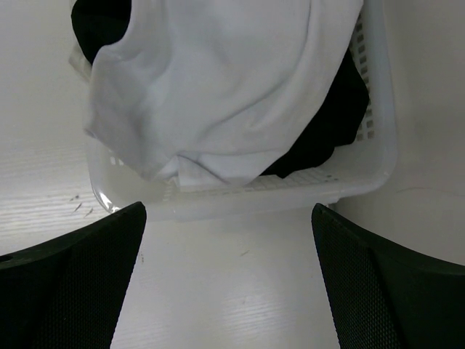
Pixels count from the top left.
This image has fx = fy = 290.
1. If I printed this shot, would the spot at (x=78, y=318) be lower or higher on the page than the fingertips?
lower
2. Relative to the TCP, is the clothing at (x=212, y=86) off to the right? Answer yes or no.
no
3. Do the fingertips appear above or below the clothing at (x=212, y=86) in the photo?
below
